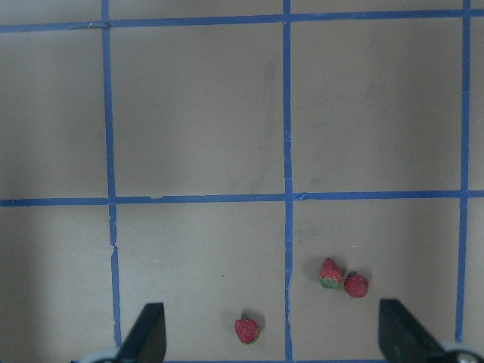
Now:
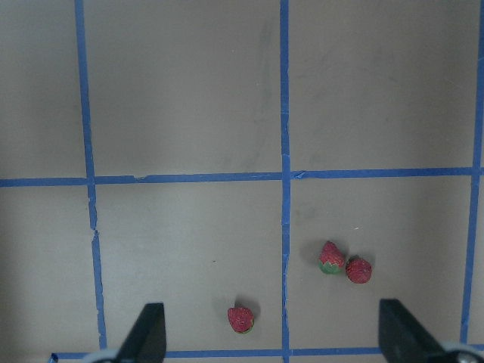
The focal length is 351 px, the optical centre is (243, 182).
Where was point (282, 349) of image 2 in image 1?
[286, 360]
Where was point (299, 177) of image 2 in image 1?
[301, 198]
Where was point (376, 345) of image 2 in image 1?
[374, 356]
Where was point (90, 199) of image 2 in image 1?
[111, 217]
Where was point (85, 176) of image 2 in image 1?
[106, 196]
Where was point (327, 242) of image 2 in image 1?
[327, 258]
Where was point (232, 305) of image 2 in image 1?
[239, 317]
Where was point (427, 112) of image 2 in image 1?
[417, 140]
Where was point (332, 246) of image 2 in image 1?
[331, 262]
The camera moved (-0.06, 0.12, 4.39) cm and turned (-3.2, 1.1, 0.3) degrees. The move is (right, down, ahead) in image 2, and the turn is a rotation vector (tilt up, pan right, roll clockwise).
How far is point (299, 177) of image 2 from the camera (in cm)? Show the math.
Match in image 1: (301, 198)
Lens distortion: small
Corrected for the turn = (301, 198) rotated by (3.2, -1.1, -0.3) degrees = (294, 178)
Parallax in x = 294 − 299 = -5 px, too small to triangulate
Estimated depth ≈ 43.7 cm
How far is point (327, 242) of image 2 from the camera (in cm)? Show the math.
Match in image 1: (327, 258)
Lens distortion: small
Corrected for the turn = (327, 258) rotated by (3.2, -1.1, -0.3) degrees = (319, 237)
Parallax in x = 319 − 327 = -8 px, too small to triangulate
Estimated depth ≈ 44.3 cm
